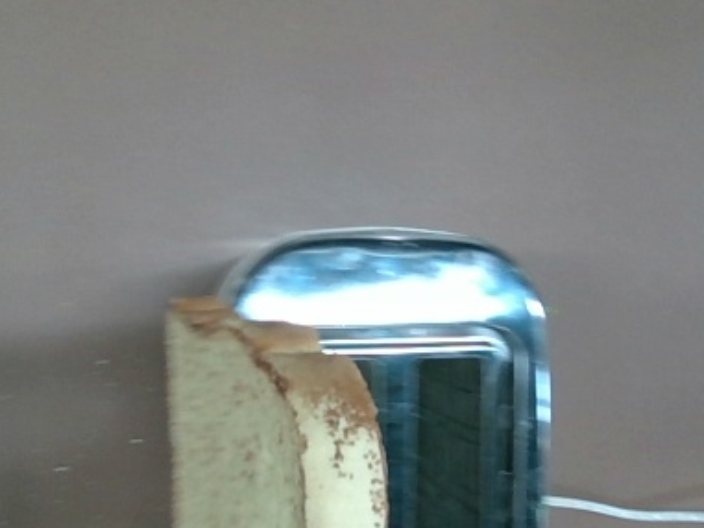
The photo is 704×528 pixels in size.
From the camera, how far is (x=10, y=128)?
447mm

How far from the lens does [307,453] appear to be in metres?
0.128

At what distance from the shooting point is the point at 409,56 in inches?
19.96

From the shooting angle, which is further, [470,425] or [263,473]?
[470,425]

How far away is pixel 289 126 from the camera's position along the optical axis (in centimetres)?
48.6

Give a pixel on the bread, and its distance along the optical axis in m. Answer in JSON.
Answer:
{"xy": [250, 493], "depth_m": 0.168}

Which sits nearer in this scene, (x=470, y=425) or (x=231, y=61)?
(x=470, y=425)

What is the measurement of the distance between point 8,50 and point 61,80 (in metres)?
0.033

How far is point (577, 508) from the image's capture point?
1.725ft

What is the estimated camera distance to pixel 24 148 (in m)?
0.449

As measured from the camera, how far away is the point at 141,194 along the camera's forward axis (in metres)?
0.463

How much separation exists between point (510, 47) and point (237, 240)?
24.0cm

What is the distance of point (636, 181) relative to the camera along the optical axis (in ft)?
1.791

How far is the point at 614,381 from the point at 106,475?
372 millimetres

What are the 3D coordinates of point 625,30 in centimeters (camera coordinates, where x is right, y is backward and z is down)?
(20.6, -54.7, -17.5)

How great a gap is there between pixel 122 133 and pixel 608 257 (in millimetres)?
355

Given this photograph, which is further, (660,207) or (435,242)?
(660,207)

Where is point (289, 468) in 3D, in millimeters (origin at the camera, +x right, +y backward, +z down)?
(-12, -139, 40)
